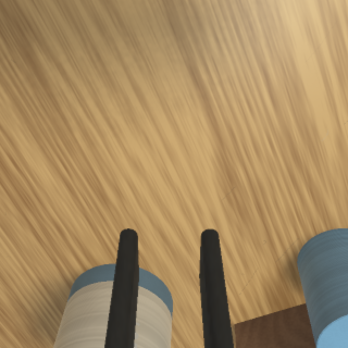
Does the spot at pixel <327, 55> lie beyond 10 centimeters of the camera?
Yes

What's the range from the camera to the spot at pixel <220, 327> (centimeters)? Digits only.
8.2

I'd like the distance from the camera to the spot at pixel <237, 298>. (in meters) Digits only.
0.327

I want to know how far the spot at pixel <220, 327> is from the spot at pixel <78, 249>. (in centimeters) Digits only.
23.9

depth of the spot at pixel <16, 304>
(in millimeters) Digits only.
341

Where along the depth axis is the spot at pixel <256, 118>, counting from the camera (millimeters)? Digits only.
254

